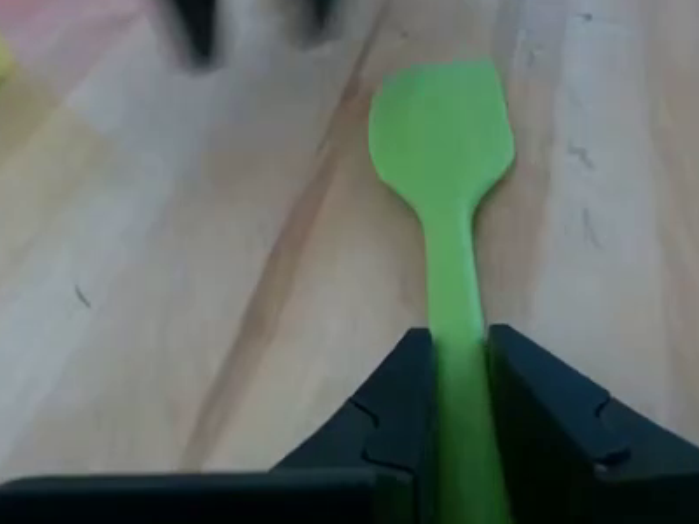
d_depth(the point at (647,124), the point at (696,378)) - 3.6 centimetres
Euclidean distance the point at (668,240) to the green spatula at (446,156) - 5.4 centimetres
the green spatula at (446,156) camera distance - 13.5 centimetres
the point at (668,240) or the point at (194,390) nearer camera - the point at (668,240)
